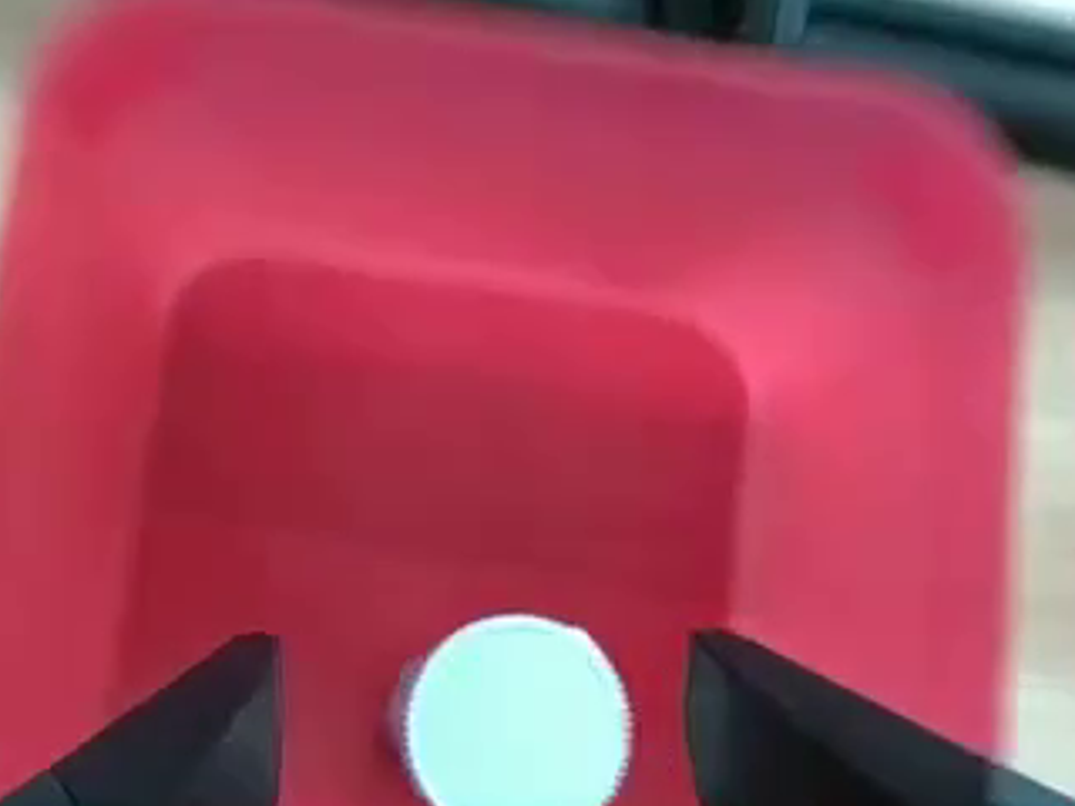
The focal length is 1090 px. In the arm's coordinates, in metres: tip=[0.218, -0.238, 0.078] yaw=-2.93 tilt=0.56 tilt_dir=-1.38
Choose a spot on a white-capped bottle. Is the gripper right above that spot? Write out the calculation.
White-capped bottle: pixel (515, 730)
Going straight down, the gripper lands at: (482, 677)
Error right in the picture ≈ 0.004 m
Error up in the picture ≈ -0.006 m
Picture right, in the arm's axes = (cos(yaw), sin(yaw)) = (cos(-2.93), sin(-2.93)) = (-0.978, -0.210)
Picture up, in the arm's axes = (-sin(yaw), cos(yaw)) = (0.210, -0.978)
Move = error right × picture right + error up × picture up = 0.004 × (-0.978, -0.210) + (-0.006) × (0.210, -0.978) = (-0.005, 0.005) m
New position = tip + move = (0.218, -0.238) + (-0.005, 0.005) = (0.213, -0.233) m
Length of the move = √((-0.005)² + 0.005²) = 0.007 m
Lined up (within 0.02 m)? 0.007 < 0.02, so yes
